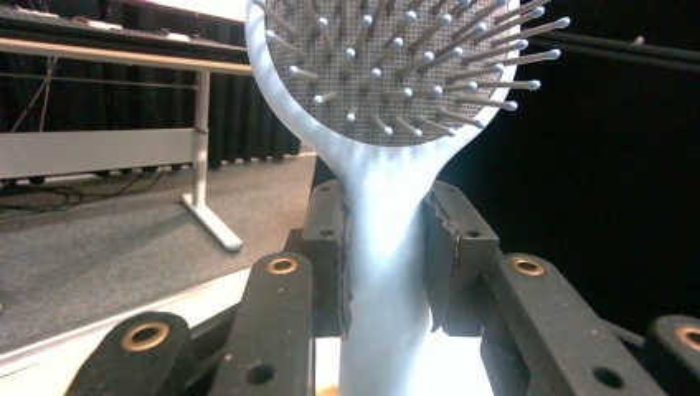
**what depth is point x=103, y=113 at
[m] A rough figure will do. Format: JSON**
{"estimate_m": 1.49}

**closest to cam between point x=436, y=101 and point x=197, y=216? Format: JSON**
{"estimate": "point x=436, y=101"}

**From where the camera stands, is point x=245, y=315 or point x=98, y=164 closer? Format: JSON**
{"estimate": "point x=245, y=315"}

